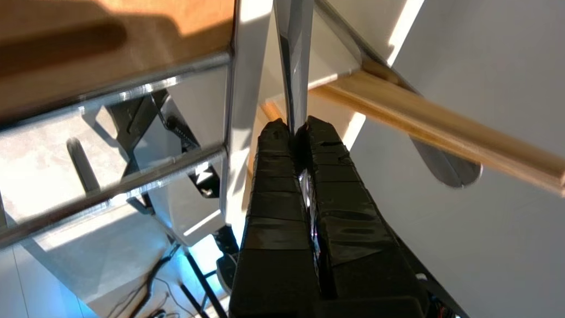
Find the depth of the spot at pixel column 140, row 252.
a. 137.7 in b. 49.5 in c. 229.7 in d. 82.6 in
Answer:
b
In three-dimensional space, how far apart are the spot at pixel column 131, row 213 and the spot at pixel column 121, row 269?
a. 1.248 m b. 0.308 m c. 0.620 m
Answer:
b
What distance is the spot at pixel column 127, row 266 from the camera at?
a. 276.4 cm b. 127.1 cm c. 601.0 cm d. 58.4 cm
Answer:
b
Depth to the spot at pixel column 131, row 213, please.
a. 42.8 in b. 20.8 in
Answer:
a
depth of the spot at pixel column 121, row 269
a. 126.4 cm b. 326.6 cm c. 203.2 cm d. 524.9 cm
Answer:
a
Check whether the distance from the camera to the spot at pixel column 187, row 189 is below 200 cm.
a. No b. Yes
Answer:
b
